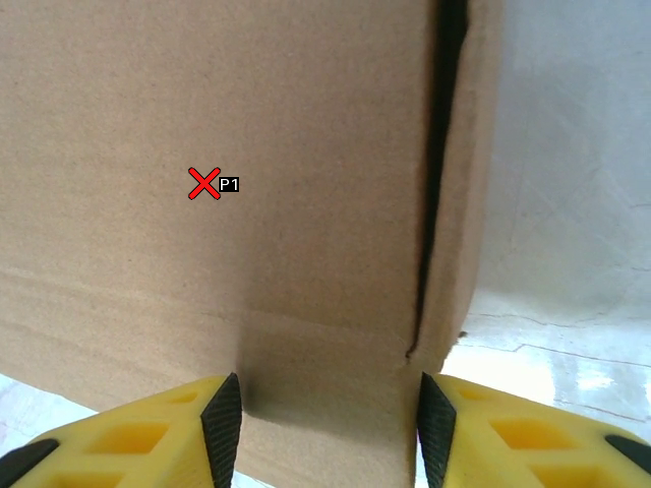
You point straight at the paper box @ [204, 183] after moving 2.5 cm left and 4.8 cm up.
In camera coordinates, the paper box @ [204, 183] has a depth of 8.2 cm.
